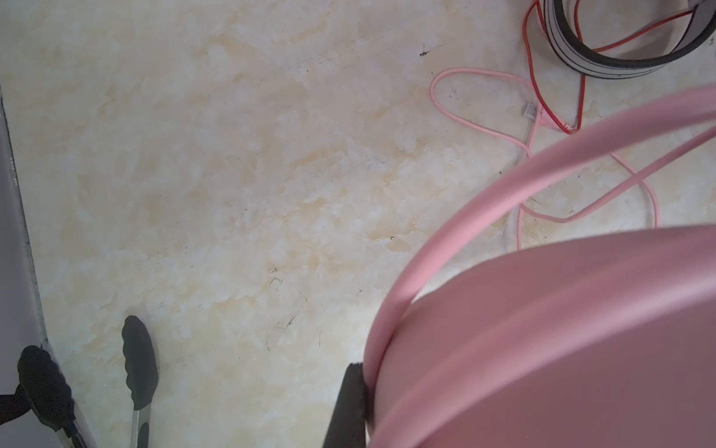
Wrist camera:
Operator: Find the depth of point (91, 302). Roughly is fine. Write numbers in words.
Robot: Thirty-seven centimetres
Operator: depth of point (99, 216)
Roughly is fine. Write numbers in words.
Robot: Thirty-eight centimetres
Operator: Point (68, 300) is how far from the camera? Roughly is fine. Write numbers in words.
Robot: Thirty-eight centimetres
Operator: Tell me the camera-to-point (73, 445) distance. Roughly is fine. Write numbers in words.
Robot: Thirty-four centimetres
